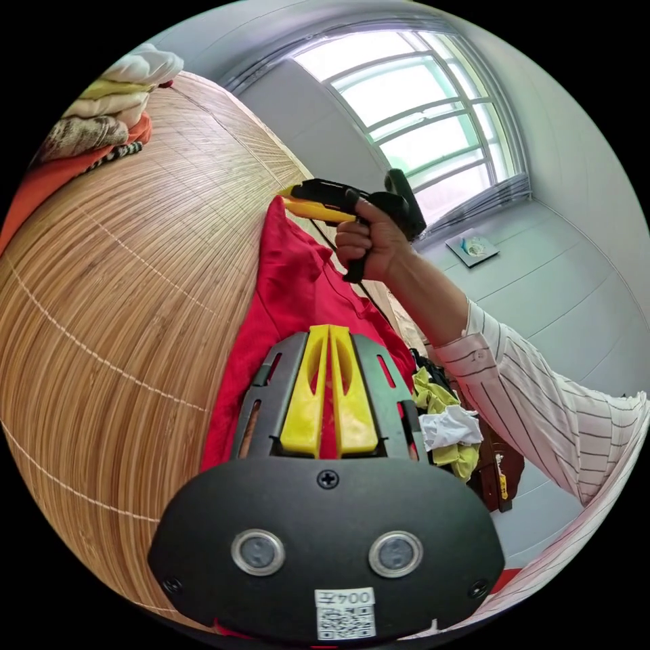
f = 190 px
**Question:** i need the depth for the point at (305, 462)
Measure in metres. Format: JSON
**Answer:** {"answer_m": 0.050}

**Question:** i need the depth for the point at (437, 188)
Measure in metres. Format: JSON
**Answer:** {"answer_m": 1.949}

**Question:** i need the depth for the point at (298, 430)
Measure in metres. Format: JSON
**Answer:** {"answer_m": 0.065}

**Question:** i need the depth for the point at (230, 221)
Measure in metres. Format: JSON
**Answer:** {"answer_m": 0.236}

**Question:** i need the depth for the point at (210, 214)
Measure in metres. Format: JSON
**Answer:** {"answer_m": 0.201}

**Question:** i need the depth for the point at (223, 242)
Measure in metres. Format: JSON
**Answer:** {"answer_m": 0.212}

